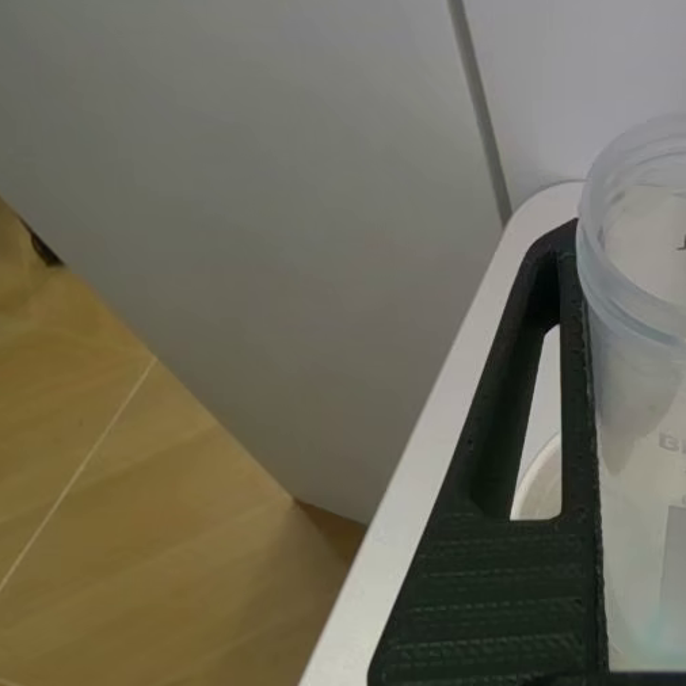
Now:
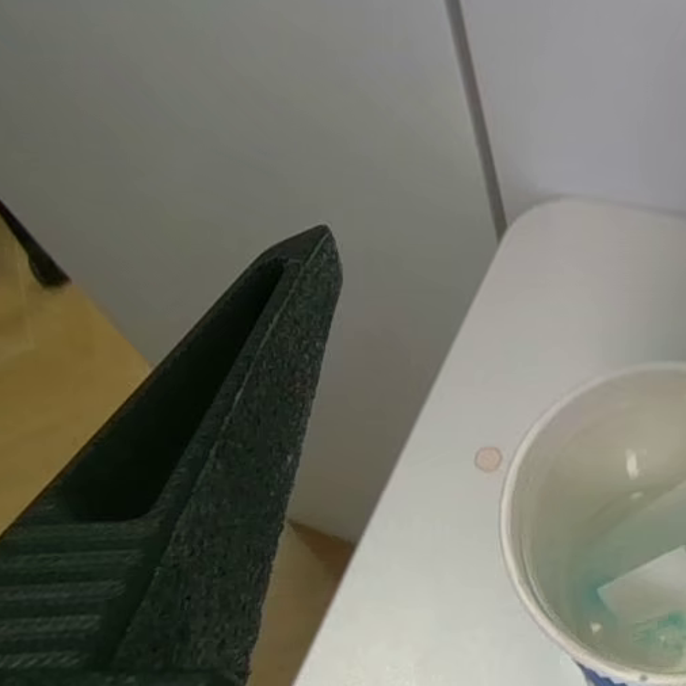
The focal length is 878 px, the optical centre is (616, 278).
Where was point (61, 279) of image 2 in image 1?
[58, 262]
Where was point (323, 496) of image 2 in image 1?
[330, 479]
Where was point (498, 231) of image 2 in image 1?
[502, 216]
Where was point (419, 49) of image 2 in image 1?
[412, 19]
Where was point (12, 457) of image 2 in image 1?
[18, 437]
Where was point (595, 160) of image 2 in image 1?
[606, 140]
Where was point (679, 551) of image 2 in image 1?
out of view
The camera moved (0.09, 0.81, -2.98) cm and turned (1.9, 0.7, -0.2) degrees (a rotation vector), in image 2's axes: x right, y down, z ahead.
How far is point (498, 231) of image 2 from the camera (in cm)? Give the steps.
Match in image 1: (502, 216)
Lens distortion: small
Without the rotation = (502, 216) rotated by (-1.9, -0.7, 0.2) degrees = (491, 245)
Parallax in y = 245 - 231 = 14 px
Pixels from centre = 245 - 278 = -33 px
Depth = (focal length * move down - pixels from centre * move ahead) / parallax = (878 * 0.81 - (-33) * (-2.98)) / 14 = (711.18 - 98.34) / 14 = 612.84 / 14 = 43.8 cm
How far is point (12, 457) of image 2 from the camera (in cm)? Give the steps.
Match in image 1: (18, 437)
Lens distortion: too large to triangulate
Estimated depth ~ 125.1 cm
